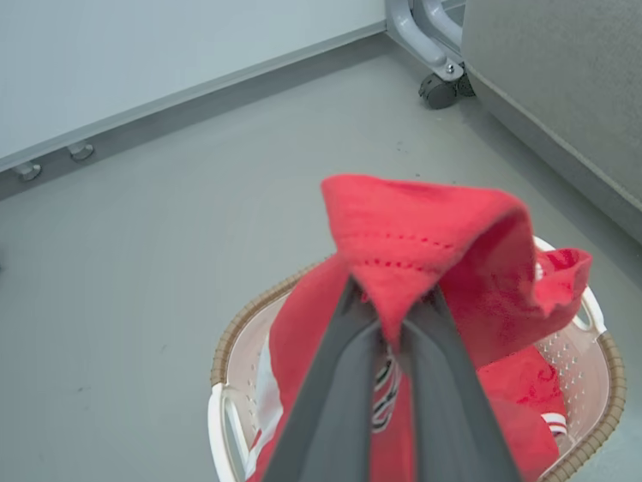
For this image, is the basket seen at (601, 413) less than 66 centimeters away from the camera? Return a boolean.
True

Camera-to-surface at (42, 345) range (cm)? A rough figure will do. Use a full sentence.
Looking through the camera, the surface at (42, 345) is about 58 centimeters away.

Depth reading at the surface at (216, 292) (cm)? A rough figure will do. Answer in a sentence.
The distance from the camera to the surface at (216, 292) comes out to 58 centimeters.

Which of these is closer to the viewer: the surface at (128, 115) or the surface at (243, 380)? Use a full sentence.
Of the surface at (128, 115) and the surface at (243, 380), the shallower in depth is the surface at (243, 380).

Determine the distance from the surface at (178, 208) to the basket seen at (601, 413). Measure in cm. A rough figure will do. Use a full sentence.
distance from the surface at (178, 208) to the basket seen at (601, 413) is roughly 60 centimeters

